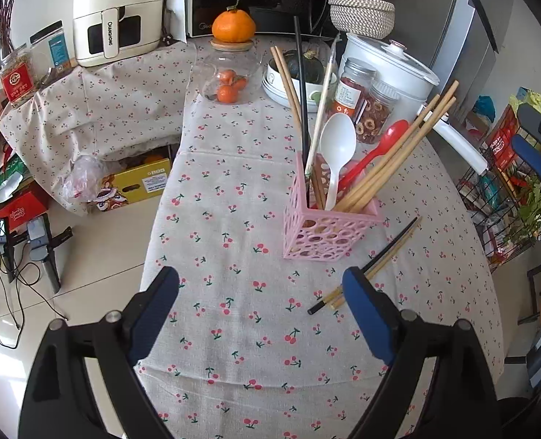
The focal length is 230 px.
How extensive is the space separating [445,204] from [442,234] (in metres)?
0.086

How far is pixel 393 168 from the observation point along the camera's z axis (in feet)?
0.546

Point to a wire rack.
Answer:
[507, 199]

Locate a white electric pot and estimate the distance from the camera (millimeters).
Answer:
(390, 71), 305 millimeters

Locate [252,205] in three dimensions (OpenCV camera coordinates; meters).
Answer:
(-0.023, -0.018, 0.286)

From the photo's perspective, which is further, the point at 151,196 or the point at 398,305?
the point at 151,196

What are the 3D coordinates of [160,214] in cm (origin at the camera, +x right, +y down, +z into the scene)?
(-13.9, -0.5, 26.0)

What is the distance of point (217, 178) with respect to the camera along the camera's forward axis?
297mm

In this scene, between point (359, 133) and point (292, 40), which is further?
point (292, 40)

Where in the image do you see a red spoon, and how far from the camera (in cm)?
(383, 144), 19.8 cm

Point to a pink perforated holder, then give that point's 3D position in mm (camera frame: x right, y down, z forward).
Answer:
(328, 231), at (53, 12, 202)

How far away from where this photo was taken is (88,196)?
406 mm

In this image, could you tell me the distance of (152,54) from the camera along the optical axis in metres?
0.362

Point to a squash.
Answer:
(306,67)

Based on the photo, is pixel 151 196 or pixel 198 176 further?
pixel 151 196

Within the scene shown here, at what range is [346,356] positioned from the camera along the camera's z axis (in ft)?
0.652

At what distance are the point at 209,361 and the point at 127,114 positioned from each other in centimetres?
54.2

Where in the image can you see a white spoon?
(337, 144)

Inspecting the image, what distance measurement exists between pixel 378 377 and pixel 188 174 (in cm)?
35.5

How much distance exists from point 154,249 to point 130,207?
46.4cm

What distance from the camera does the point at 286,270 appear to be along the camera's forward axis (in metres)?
0.247

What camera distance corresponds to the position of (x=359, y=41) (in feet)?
1.012

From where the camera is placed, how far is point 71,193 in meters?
0.361
